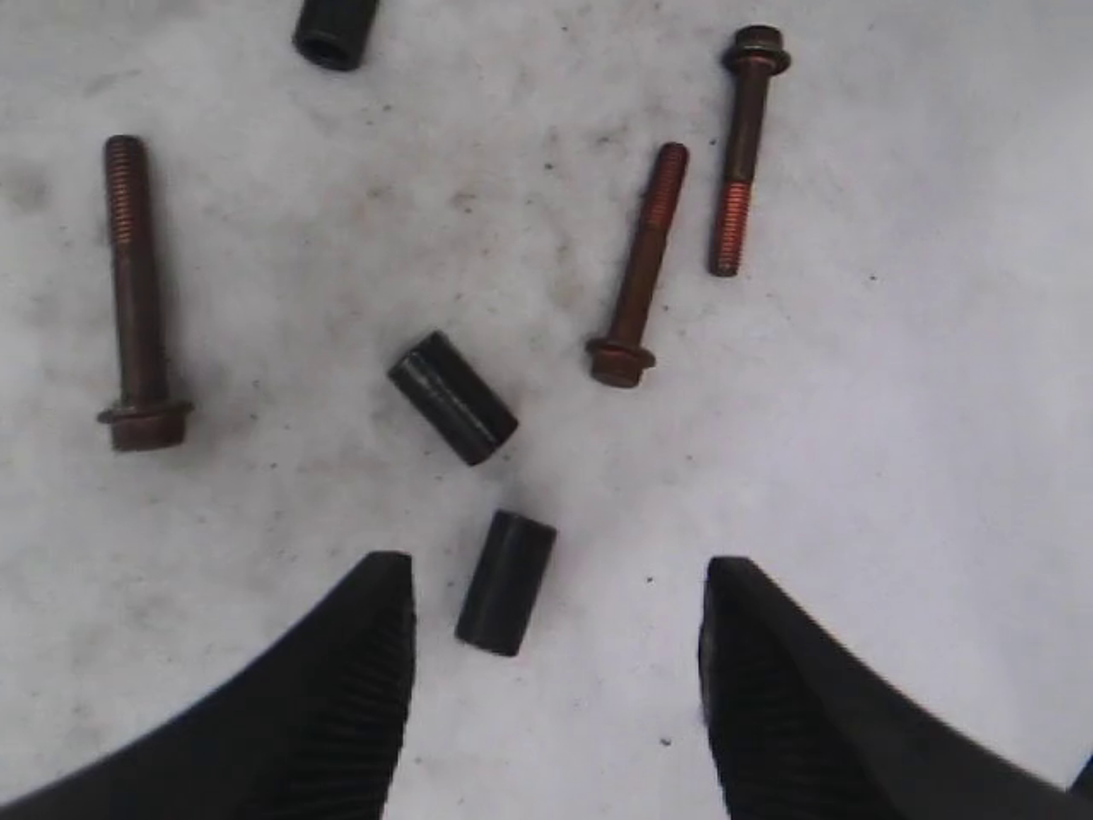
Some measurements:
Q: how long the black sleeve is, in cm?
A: 3.4cm.
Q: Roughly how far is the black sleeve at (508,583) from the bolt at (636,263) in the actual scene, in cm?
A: 9.5cm.
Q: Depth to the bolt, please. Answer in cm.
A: 23.9cm.
